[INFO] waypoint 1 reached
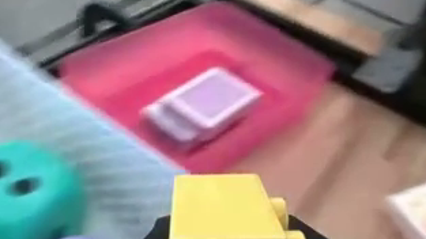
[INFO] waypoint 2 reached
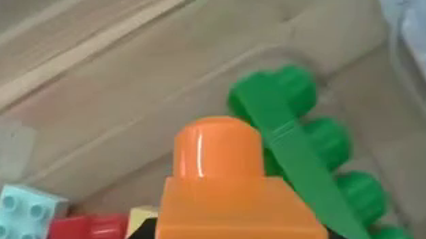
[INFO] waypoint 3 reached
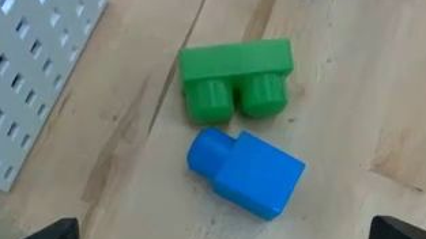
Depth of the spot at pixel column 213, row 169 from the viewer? 233 millimetres
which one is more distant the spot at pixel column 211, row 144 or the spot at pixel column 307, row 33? the spot at pixel column 307, row 33
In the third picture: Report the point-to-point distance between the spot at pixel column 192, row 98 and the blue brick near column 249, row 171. 54 millimetres
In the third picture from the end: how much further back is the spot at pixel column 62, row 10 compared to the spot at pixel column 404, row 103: 1705 millimetres
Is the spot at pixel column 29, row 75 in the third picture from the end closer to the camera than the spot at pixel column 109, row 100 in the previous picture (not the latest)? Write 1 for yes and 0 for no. 0
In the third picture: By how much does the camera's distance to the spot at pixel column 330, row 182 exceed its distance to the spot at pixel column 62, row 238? 173 millimetres
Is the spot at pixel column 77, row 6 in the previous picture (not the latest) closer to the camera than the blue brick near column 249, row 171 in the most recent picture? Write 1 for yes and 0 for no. 0
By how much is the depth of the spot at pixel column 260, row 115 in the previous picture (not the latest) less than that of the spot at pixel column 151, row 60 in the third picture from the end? 352 millimetres
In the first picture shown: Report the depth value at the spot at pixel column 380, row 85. 592 millimetres
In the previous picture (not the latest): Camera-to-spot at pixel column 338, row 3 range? 257 millimetres
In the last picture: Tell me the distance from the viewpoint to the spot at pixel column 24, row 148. 246 millimetres
